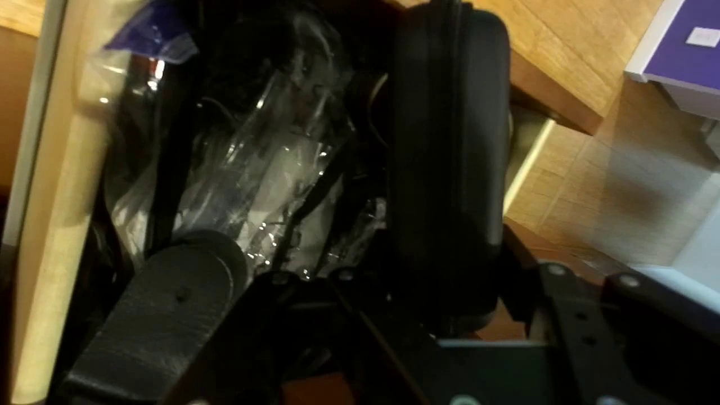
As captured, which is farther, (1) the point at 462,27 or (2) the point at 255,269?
(2) the point at 255,269

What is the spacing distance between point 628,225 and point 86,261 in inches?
136.23

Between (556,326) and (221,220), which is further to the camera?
(221,220)

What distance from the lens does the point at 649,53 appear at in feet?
6.505

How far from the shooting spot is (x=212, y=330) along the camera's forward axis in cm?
22.2

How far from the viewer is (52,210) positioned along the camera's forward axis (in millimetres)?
153

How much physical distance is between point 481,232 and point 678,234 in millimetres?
4516

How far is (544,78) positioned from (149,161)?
221 millimetres

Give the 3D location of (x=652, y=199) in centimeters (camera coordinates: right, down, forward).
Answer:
(210.0, -3.2, 299.5)

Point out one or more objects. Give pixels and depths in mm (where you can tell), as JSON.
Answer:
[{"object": "plastic wrapping", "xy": [281, 185], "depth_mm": 262}, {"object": "side wall", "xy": [531, 162]}]

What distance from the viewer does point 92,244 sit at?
0.195m

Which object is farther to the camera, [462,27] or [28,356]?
[28,356]

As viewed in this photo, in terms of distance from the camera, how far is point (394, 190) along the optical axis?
0.139 meters

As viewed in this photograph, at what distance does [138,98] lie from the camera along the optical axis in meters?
0.157

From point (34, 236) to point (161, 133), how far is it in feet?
0.263

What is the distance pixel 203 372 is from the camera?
0.085m

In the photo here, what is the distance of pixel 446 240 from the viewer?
0.445ft

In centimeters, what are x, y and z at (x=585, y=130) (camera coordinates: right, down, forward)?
(16.6, -5.5, 30.9)
